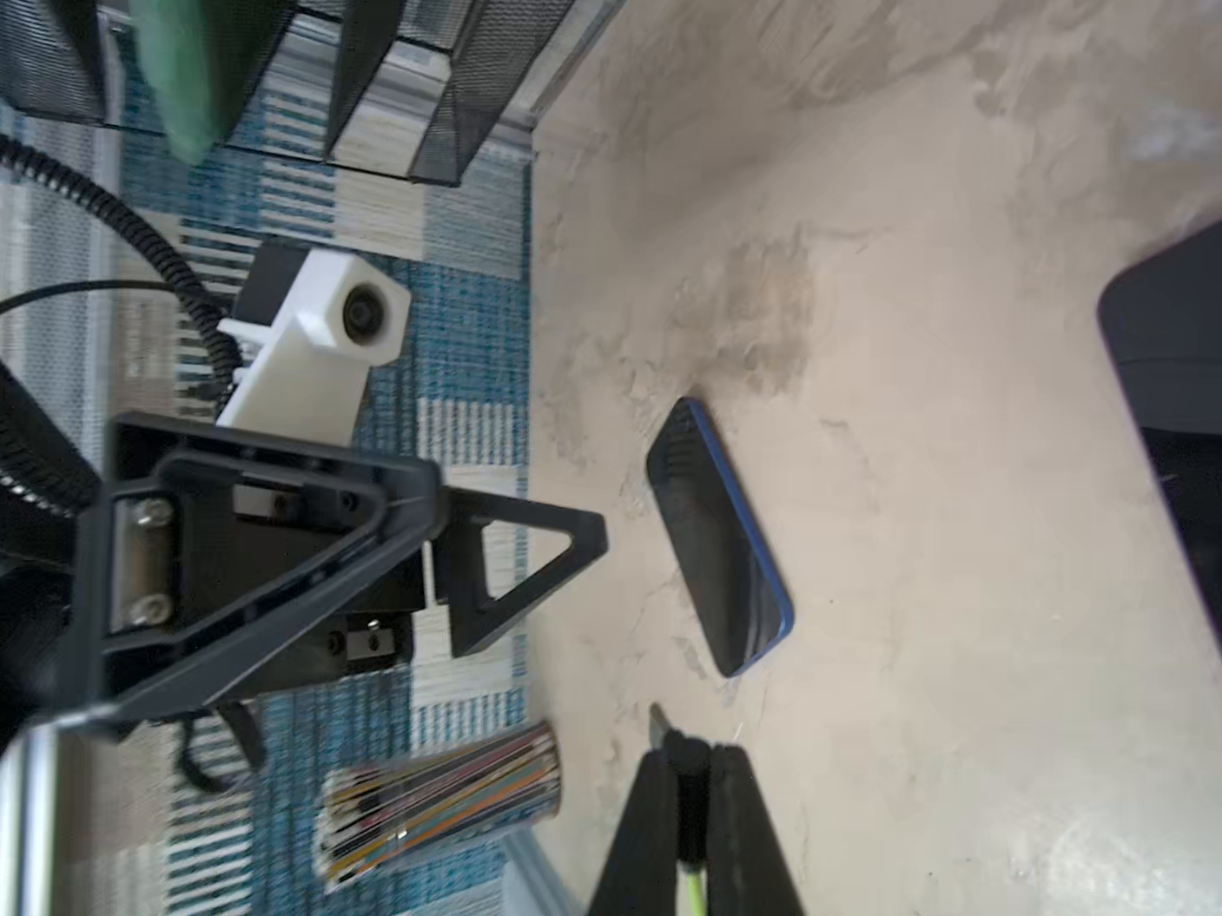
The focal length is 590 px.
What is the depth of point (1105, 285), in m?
0.182
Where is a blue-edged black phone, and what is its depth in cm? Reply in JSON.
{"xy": [728, 568], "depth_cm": 33.0}
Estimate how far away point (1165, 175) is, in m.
0.170
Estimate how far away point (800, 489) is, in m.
0.293
